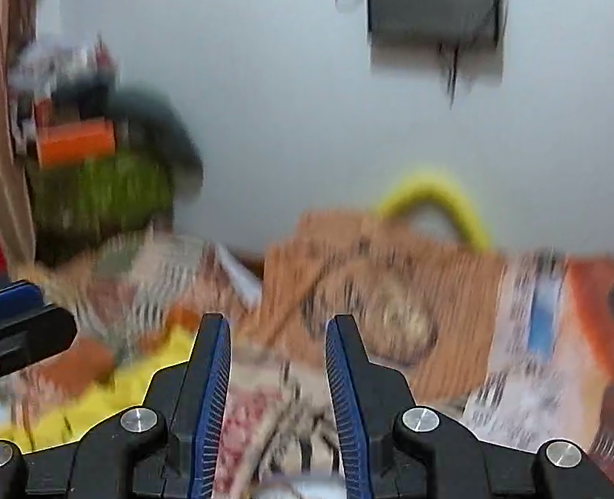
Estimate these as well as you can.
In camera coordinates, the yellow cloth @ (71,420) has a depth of 0.6 m.
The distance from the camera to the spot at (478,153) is 1.4 m.
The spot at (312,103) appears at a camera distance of 1.6 m.
